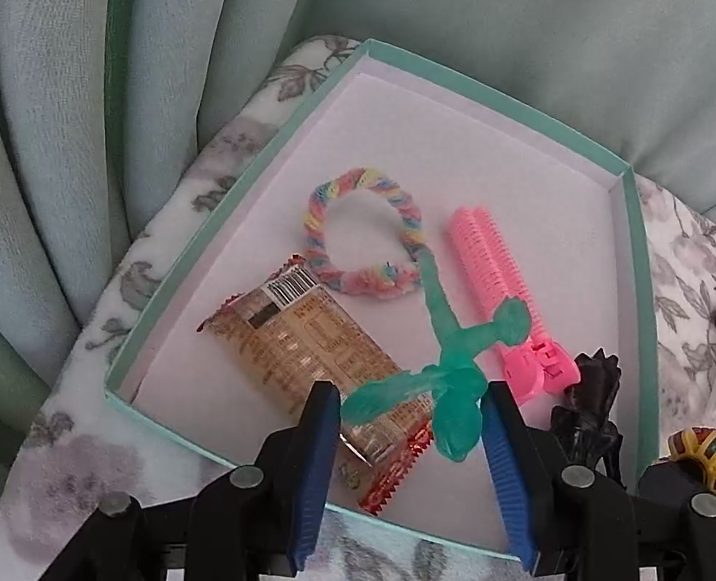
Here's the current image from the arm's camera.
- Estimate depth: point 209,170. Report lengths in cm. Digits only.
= 23.6
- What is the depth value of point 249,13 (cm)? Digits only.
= 20.0
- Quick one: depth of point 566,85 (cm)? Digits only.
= 30.3
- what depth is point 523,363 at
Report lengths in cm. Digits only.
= 18.9
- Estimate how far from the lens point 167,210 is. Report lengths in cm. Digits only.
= 21.6
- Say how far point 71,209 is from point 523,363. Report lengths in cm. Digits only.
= 20.3
